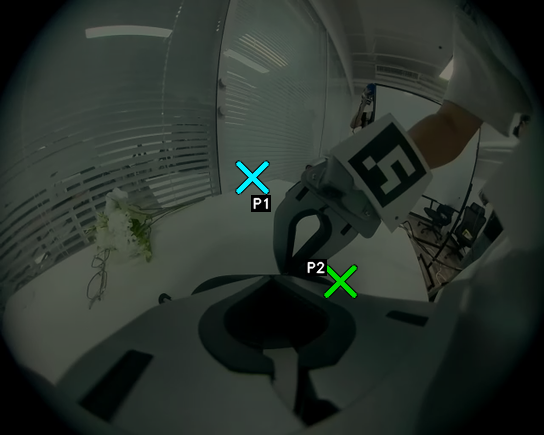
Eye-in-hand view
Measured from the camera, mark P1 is five hundred fifty-nine millimetres away.
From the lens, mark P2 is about one hundred seventy-six millimetres away.
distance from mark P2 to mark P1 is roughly five hundred fourteen millimetres
